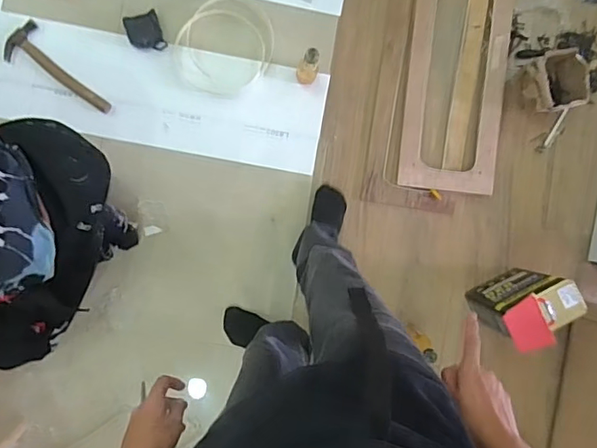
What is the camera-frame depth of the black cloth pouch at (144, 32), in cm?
127.8
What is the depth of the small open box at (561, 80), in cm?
130.5
